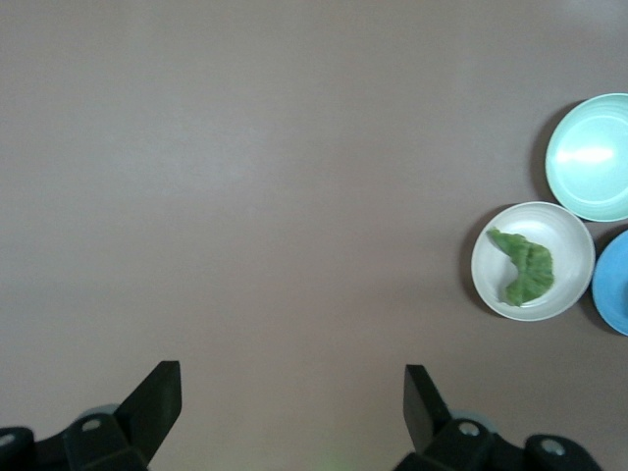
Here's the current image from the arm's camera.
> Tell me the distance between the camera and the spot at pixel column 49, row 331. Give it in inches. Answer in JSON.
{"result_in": 27}
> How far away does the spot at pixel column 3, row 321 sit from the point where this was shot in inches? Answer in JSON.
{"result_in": 27}
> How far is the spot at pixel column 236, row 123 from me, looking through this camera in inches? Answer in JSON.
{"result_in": 25}
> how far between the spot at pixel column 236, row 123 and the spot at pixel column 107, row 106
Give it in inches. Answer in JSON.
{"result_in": 9}
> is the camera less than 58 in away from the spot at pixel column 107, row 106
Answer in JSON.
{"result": true}
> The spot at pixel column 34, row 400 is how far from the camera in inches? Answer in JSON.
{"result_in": 27}
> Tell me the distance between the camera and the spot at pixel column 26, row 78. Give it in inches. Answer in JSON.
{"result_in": 24}
